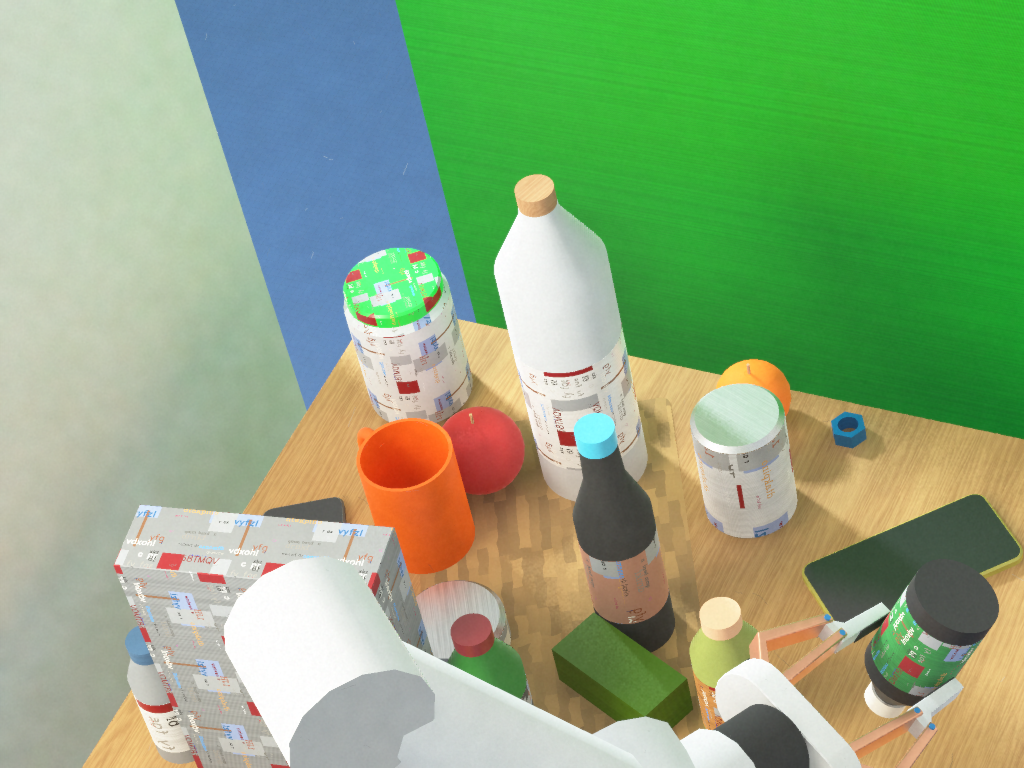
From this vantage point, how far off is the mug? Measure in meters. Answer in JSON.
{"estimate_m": 2.28}
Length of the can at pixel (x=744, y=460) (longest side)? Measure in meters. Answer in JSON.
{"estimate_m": 0.13}
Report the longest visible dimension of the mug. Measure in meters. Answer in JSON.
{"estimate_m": 0.13}
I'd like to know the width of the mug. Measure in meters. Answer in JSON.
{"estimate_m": 0.08}
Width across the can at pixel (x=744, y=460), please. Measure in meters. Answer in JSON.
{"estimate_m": 0.07}
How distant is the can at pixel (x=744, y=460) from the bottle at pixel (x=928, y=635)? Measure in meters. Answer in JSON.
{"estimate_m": 0.30}
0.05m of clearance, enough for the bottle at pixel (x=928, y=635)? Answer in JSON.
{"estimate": false}
